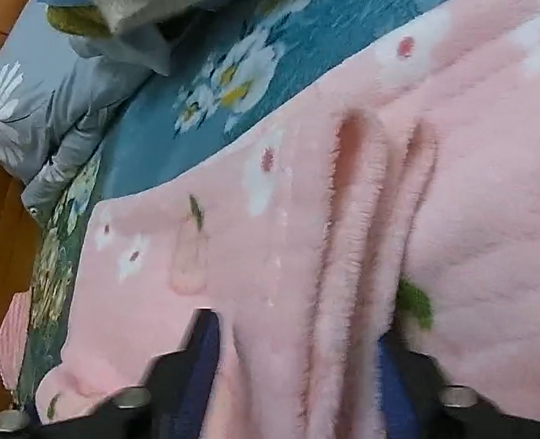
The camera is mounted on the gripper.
Q1. I'm checking: the spot at pixel (156,404) further than 6 cm from the camera? Answer yes or no.
A1. Yes

Q2. Please report the distance between the lens and the spot at pixel (414,68).
A2. 13.5 cm

Q3. Compute the depth of the spot at pixel (26,282) in camera coordinates.
A3. 91.2 cm

Q4. What's the camera depth reading for the spot at pixel (67,110)?
A4. 64.3 cm

Q5. Looking at this photo, what's the depth of the spot at pixel (161,261)?
A5. 21.4 cm

Q6. As seen in the photo, which lies farther from the camera: the spot at pixel (236,55) or the spot at pixel (439,93)?
A6. The spot at pixel (236,55)

Q7. Based on this photo, what's the distance between the spot at pixel (161,261) and the spot at pixel (236,55)?
A7. 21.8 cm

